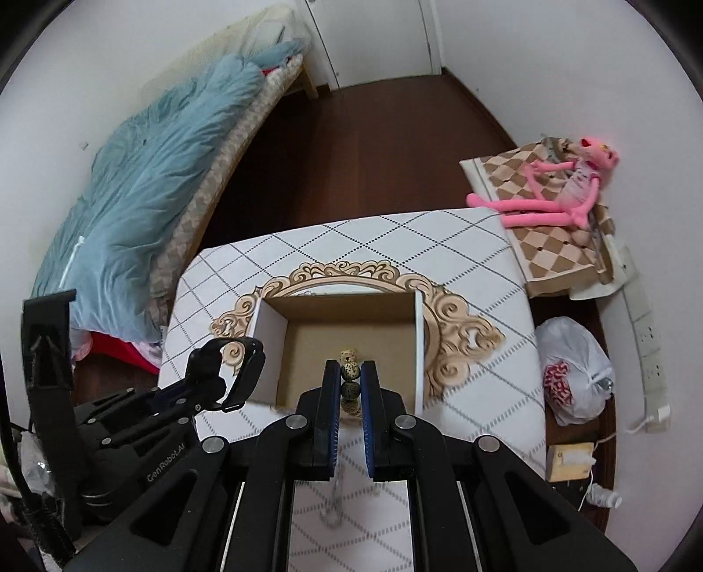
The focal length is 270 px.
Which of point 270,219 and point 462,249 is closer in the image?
point 462,249

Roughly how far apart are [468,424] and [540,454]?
0.099 metres

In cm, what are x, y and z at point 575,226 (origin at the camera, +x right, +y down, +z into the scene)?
(61.6, -19.7, 52.9)

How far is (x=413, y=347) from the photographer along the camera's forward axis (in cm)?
30.0

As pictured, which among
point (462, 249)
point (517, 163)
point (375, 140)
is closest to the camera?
point (462, 249)

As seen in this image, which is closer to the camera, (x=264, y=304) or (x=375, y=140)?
(x=264, y=304)

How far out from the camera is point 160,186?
1.684 feet

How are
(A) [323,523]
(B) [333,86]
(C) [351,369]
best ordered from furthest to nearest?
(B) [333,86], (A) [323,523], (C) [351,369]

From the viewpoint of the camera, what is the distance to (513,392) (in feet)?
0.813

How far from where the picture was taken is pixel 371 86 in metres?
1.659

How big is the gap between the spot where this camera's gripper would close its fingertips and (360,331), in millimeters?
198

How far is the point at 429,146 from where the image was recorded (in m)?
1.136

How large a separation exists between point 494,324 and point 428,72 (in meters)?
2.309

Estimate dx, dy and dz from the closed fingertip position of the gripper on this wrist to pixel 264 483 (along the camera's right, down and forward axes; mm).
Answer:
(-21, 7, -78)

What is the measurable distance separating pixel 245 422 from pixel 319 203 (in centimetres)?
99.6

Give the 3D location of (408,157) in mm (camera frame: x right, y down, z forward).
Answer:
(279, -666, 1132)

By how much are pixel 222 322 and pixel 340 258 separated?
210 millimetres

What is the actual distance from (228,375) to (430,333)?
0.280m

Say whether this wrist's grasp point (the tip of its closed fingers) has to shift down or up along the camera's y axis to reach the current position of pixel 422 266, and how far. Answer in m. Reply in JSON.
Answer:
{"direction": "up", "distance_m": 0.079}

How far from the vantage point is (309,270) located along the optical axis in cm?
39.1

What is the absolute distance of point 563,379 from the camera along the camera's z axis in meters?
0.436

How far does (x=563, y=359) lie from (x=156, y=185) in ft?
3.512

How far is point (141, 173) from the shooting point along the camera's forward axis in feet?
1.847

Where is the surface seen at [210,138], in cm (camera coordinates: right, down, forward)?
(-43.0, -49.6, 65.3)

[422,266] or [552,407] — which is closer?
[422,266]

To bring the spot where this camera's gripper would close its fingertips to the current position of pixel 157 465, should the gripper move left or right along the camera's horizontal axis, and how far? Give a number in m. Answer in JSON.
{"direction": "left", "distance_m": 0.092}

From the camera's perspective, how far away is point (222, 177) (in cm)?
71.5
